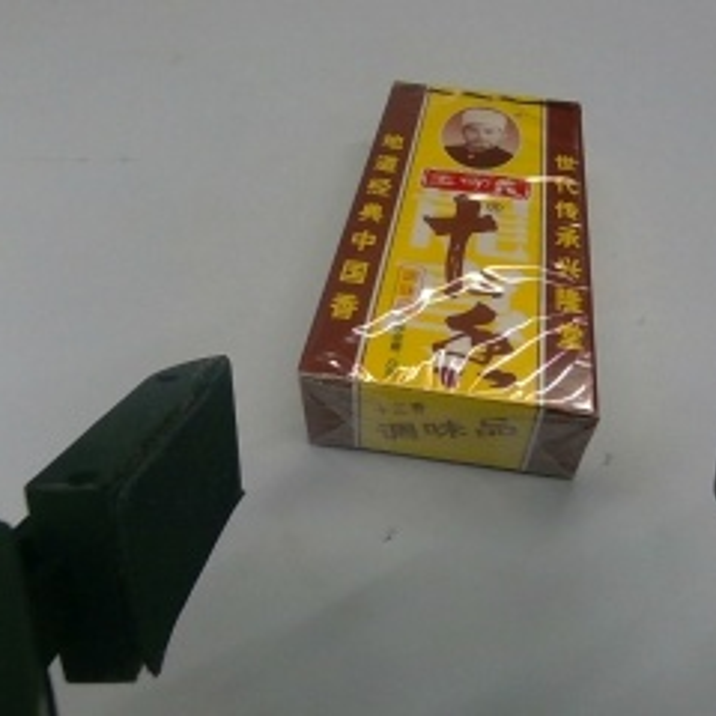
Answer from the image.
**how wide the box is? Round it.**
~6cm

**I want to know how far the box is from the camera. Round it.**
~13cm

